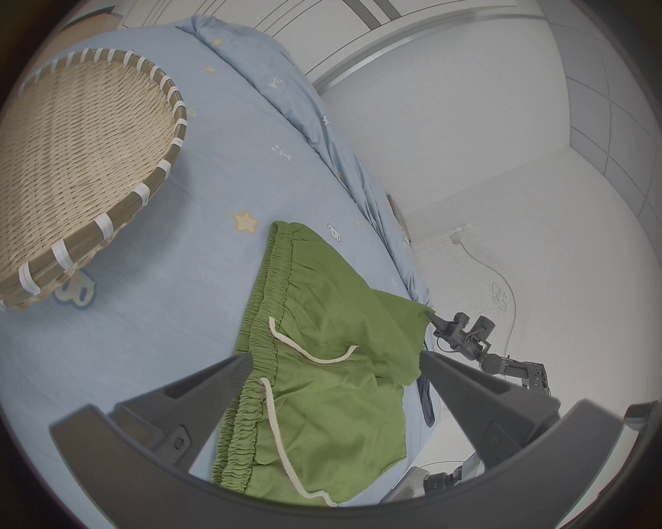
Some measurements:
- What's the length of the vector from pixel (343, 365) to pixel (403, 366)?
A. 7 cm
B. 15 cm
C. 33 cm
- B
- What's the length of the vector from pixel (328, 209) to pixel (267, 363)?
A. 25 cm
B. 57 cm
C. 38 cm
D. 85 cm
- C
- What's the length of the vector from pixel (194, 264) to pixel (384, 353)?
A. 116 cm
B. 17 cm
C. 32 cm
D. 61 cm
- C
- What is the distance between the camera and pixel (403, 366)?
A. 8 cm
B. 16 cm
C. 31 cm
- C
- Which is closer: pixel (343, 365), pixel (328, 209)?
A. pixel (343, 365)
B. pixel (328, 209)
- A
